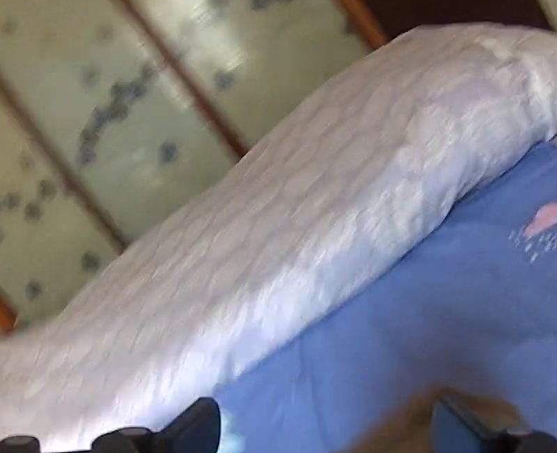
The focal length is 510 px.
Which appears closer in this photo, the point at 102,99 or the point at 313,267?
the point at 313,267

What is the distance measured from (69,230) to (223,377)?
1740 mm

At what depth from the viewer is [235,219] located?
1027mm

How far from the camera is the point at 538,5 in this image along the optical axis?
222.2 centimetres

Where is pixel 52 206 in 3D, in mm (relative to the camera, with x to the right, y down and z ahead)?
(-1026, -112, 2203)

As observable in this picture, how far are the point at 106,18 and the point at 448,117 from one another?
1.76 m

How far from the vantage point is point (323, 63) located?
2112 mm

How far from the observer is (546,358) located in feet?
1.33

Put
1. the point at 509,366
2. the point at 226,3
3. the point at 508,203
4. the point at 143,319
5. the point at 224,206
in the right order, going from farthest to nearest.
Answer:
1. the point at 226,3
2. the point at 224,206
3. the point at 143,319
4. the point at 508,203
5. the point at 509,366

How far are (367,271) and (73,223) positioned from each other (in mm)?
1844

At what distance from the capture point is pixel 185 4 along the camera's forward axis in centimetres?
200.1

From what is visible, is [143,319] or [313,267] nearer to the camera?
[313,267]

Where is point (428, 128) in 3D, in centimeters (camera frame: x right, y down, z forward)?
(21.1, -14.3, 71.3)

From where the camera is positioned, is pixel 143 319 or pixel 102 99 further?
pixel 102 99

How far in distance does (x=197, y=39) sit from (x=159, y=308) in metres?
1.45

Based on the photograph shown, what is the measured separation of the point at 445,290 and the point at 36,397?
3.159 feet

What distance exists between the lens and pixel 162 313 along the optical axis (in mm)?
919

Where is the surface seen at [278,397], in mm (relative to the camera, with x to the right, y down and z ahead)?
(-2, 213, 627)

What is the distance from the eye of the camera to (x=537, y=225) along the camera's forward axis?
567 millimetres

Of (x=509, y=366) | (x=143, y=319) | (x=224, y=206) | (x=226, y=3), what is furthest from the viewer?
(x=226, y=3)

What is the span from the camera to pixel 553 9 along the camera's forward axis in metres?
2.25

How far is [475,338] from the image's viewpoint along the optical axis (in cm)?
49.1

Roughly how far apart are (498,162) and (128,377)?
0.67 meters
